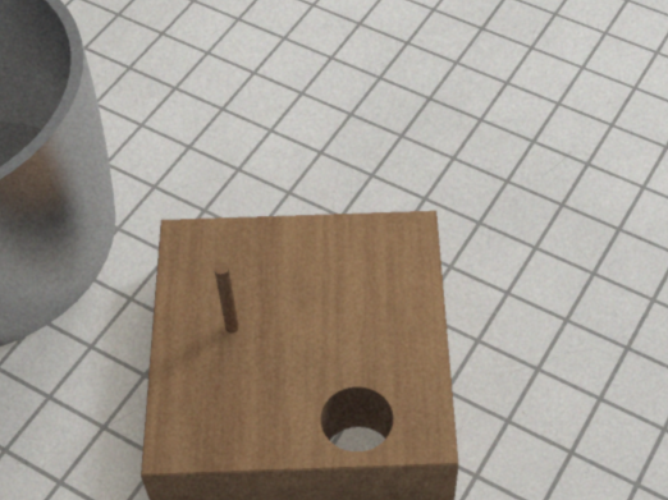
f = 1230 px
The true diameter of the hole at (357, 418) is 22 millimeters.
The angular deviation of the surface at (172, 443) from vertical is 90 deg.
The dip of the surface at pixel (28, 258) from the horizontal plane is 87 deg.
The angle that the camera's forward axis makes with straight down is 36 deg.
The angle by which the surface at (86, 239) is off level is 86 deg.
